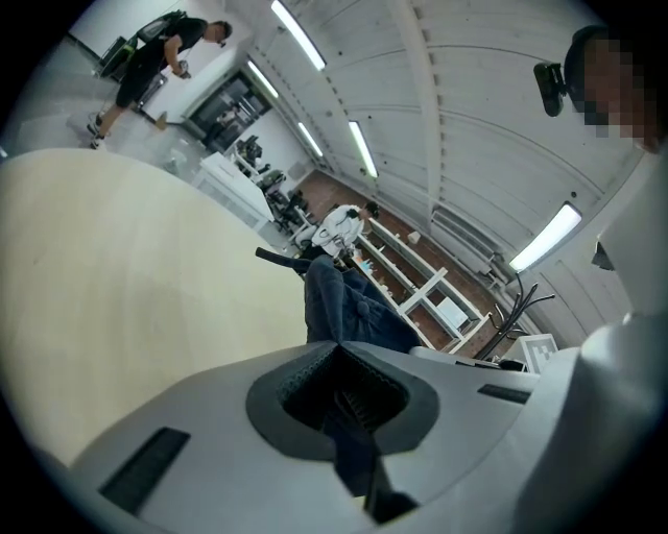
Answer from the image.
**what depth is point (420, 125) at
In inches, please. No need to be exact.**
Maybe 62 in.

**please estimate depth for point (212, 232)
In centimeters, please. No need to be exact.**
About 39 cm.

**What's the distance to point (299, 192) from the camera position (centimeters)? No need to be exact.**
Close to 391 cm.

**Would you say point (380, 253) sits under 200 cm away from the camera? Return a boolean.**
False

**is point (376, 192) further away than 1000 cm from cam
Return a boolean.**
False

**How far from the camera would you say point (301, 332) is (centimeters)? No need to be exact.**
I'd estimate 42 cm.

